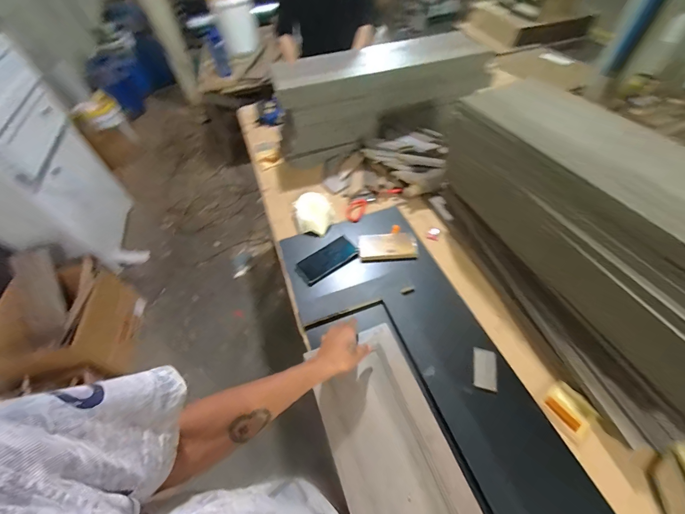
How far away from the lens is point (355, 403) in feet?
1.951

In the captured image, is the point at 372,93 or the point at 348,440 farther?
the point at 372,93

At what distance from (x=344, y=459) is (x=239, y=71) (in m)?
2.064

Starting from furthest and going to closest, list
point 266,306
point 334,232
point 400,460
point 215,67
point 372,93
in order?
point 215,67, point 266,306, point 372,93, point 334,232, point 400,460

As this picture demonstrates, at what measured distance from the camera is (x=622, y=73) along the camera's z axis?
194.9 cm

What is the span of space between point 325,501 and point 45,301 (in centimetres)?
150.4

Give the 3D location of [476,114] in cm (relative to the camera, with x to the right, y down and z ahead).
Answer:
(26.8, -28.6, 59.0)

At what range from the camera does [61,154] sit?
4.829ft

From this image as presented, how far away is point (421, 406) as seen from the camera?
0.533 m

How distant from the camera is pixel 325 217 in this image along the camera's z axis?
834mm

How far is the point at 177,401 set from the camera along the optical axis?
0.313 metres

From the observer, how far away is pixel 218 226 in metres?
1.933

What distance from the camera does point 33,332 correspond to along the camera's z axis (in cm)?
126.2

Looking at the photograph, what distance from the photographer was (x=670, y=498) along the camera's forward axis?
0.469 m

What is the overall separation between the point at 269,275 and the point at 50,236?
132.0 cm

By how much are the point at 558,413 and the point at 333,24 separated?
1.620 meters

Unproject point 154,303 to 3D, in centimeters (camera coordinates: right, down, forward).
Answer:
(-105.2, 26.1, 164.7)

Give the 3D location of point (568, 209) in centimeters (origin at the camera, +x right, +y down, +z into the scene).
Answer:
(42.8, -9.1, 56.0)

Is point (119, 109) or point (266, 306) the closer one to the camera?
point (266, 306)

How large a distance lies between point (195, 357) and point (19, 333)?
27.34 inches

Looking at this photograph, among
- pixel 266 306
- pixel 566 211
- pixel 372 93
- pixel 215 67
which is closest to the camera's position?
pixel 566 211

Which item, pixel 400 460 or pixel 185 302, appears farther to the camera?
pixel 185 302

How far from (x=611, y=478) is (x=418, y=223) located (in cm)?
63.0
